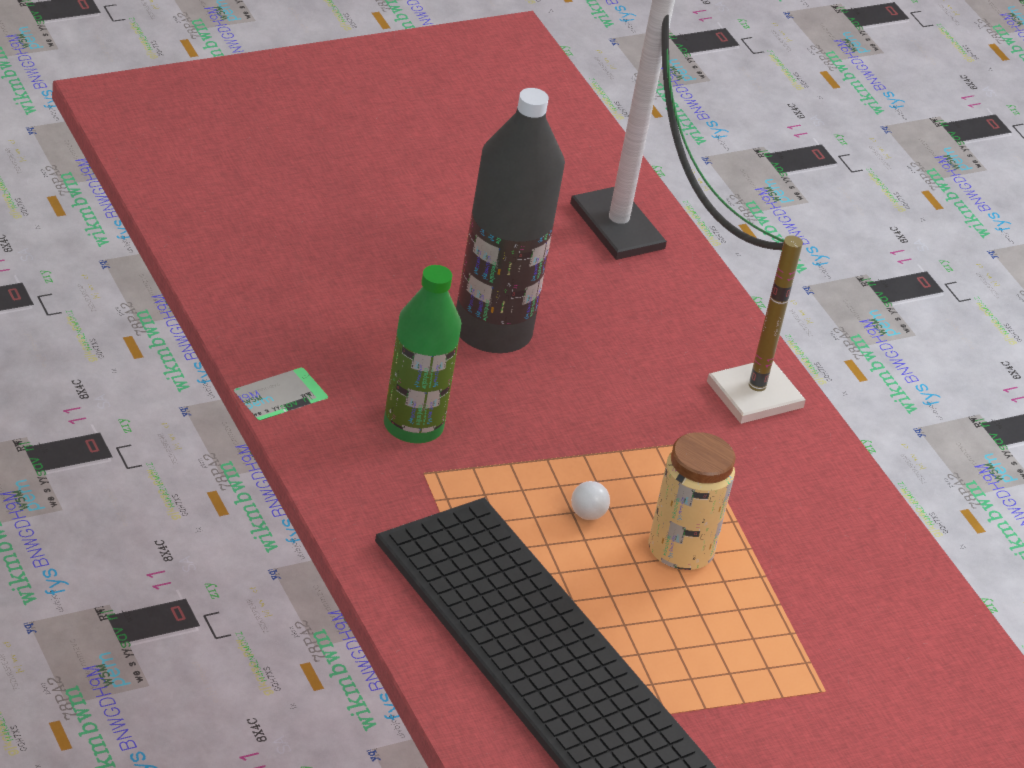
[INFO] camera range to the bottle at (423, 361): 3.18 metres.
[INFO] real distance the jar at (692, 501) to the bottle at (423, 361): 0.32 metres.
[INFO] the card at (280, 393) depth (from camera): 3.28 metres.
